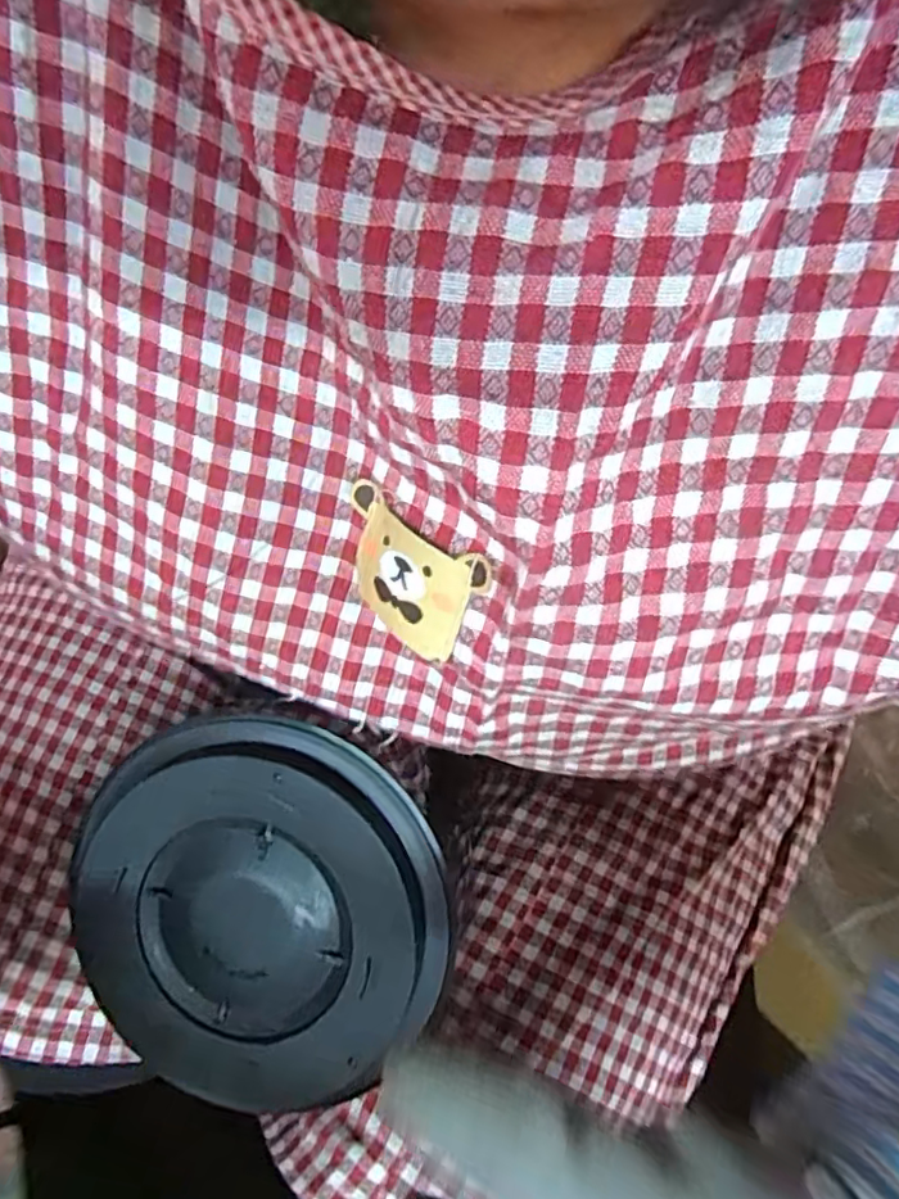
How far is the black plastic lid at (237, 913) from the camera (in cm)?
22.8
